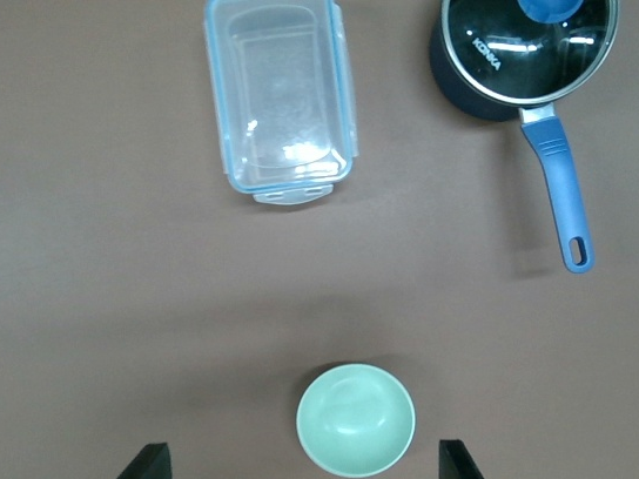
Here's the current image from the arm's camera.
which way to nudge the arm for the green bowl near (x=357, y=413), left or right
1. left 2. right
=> 2.
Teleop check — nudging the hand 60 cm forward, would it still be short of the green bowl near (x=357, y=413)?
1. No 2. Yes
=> 1.
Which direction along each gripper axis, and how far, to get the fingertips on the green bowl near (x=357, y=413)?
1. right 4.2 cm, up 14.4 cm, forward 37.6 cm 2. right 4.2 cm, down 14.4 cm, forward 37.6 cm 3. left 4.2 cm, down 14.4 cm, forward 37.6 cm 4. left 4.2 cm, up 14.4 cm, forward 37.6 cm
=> 2.
